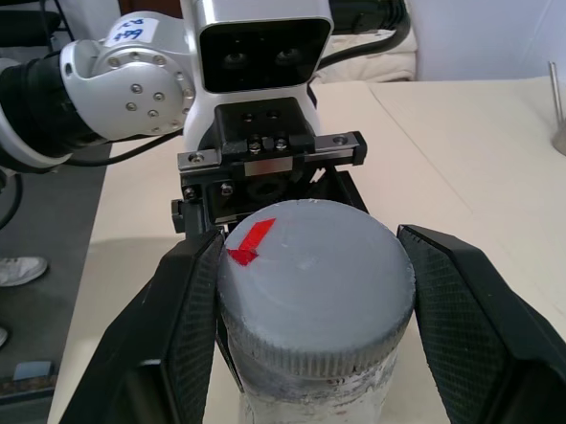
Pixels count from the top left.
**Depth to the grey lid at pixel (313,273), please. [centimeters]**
about 9.1 cm

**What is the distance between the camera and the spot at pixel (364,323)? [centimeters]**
about 8.1 cm

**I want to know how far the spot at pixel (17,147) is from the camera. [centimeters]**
about 20.9 cm

